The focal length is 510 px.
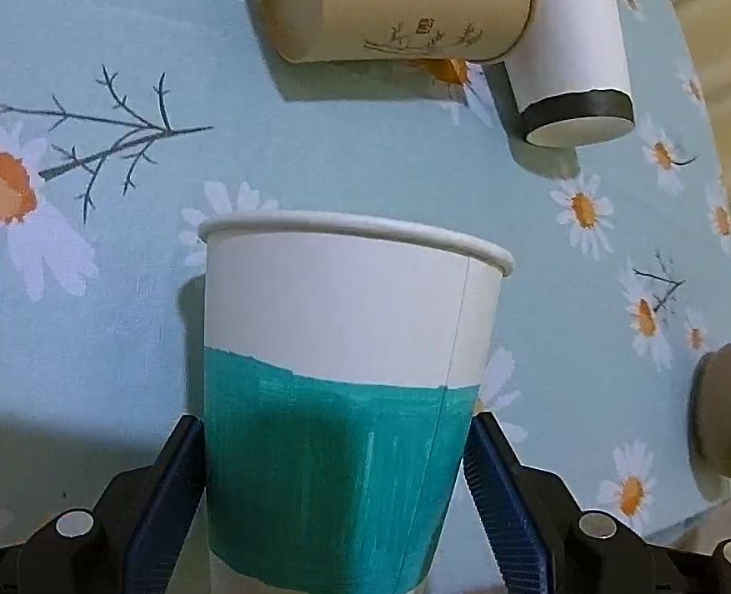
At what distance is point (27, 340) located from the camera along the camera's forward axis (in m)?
0.119

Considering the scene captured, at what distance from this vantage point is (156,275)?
14.1 cm

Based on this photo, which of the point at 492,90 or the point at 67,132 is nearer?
the point at 67,132

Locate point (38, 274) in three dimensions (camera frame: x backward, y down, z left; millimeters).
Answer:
(-123, -6, 91)

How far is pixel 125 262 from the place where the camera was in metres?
0.137

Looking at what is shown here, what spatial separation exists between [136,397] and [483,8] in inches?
6.70

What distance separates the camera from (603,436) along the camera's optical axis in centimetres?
23.1

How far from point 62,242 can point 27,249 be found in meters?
0.011

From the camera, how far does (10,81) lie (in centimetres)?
12.3

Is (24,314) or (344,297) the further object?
(24,314)

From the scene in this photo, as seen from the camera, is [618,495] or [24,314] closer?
[24,314]

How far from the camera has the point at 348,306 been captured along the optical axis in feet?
0.287

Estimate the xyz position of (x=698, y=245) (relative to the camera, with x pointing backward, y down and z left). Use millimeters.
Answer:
(-325, -38, -249)

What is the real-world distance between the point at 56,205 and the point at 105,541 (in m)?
0.101

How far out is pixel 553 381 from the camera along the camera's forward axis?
216 mm

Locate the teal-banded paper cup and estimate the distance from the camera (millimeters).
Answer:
(338,406), 88 millimeters

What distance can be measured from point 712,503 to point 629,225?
219mm

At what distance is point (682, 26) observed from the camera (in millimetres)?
820
